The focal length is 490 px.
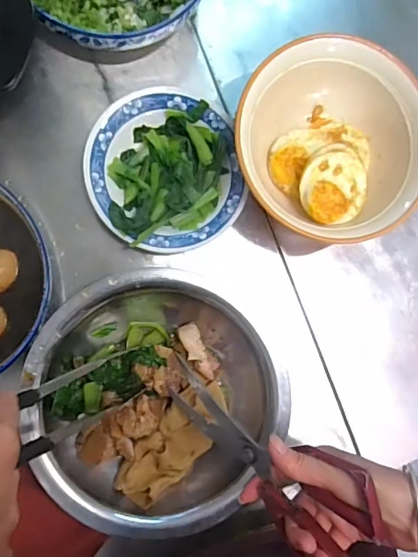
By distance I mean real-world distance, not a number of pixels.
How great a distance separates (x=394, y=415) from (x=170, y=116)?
42.8cm

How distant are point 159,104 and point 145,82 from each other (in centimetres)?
6.2

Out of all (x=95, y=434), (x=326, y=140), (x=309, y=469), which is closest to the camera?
(x=309, y=469)

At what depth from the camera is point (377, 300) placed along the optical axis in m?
0.606

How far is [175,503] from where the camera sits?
529 mm

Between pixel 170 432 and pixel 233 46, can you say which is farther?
pixel 233 46

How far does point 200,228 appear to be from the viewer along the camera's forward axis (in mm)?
530

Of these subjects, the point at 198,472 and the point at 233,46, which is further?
the point at 233,46

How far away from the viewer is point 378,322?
1.986 feet

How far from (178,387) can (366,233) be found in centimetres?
25.2

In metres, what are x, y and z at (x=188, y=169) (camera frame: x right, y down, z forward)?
(-0.022, -0.114, 0.538)

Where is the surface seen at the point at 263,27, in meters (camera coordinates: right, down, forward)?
(0.063, -0.293, 0.612)

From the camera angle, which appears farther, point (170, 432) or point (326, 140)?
point (326, 140)

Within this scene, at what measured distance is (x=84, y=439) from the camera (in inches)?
19.67

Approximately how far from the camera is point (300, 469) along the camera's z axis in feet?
1.184

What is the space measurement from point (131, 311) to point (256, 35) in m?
0.356

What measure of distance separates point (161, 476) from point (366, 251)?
0.357 m

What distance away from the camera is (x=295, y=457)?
1.207 ft

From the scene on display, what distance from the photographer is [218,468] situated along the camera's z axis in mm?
545

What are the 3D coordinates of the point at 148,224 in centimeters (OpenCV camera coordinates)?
(-6.3, -5.5, 51.8)

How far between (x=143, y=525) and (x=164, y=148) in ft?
1.281

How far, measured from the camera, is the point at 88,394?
0.497 m

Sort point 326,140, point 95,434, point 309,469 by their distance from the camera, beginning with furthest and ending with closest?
point 326,140, point 95,434, point 309,469
